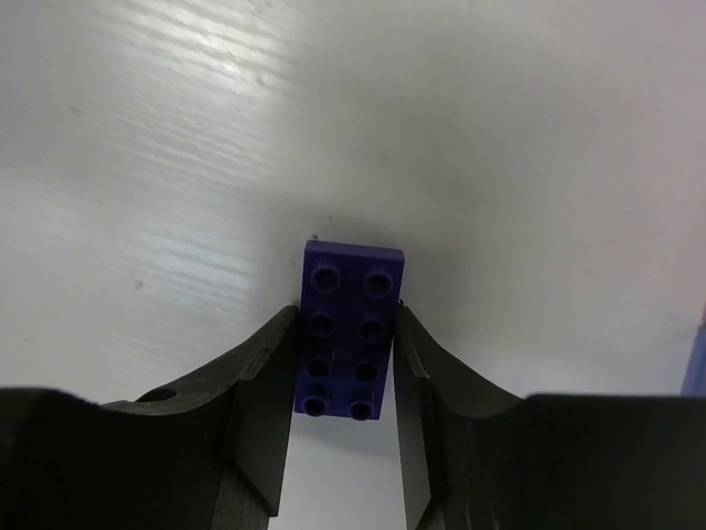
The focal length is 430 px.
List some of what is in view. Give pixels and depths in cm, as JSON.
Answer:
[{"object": "purple brick", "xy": [350, 330], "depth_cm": 13.8}]

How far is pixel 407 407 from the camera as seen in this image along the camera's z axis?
0.09 m

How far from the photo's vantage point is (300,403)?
14.5 centimetres

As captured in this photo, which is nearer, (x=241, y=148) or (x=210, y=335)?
(x=241, y=148)

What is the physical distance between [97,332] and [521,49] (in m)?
0.16

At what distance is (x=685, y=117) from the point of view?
0.443 ft

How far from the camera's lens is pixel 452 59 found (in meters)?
0.12

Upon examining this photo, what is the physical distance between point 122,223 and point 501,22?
127mm

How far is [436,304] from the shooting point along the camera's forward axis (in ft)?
0.50

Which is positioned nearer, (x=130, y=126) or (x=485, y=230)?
(x=130, y=126)

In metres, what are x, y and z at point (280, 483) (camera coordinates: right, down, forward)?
(-0.022, 0.060, 0.116)

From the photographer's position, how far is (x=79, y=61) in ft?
0.38

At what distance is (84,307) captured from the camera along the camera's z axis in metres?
0.14

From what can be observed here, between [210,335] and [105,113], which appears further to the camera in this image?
[210,335]

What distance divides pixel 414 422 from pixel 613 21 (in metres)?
0.12

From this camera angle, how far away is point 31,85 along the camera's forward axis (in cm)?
11.8

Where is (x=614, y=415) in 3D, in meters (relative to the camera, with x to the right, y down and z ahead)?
(0.019, 0.012, 0.033)

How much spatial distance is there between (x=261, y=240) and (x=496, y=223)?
77 mm
